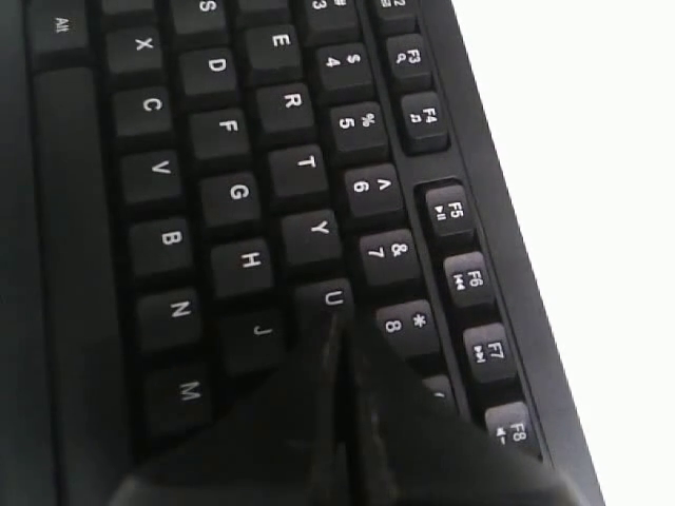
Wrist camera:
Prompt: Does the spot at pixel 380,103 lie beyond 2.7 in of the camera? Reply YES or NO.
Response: YES

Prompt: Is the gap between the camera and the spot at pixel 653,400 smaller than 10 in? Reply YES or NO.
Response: YES

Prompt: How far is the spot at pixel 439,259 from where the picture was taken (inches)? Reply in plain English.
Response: The scene depth at the spot at pixel 439,259 is 5.4 in.

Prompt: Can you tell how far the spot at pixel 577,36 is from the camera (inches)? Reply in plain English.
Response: The spot at pixel 577,36 appears at a camera distance of 7.1 in.

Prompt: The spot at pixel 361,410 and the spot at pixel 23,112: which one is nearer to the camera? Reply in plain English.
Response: Between the spot at pixel 361,410 and the spot at pixel 23,112, the one that comes first in depth is the spot at pixel 361,410.

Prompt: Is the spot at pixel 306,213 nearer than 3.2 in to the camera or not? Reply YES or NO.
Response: NO

